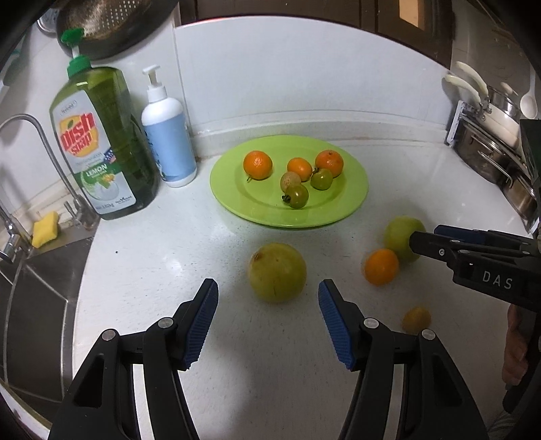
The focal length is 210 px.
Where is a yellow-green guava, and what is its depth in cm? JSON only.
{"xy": [277, 272], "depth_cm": 15.1}
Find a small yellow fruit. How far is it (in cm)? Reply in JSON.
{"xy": [417, 319], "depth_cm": 13.3}
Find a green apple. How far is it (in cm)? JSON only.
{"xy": [399, 234], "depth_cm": 17.5}
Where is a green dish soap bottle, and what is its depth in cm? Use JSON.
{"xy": [98, 146], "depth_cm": 17.3}
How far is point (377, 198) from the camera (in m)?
0.27
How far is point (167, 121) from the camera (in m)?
0.22
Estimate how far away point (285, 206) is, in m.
0.25
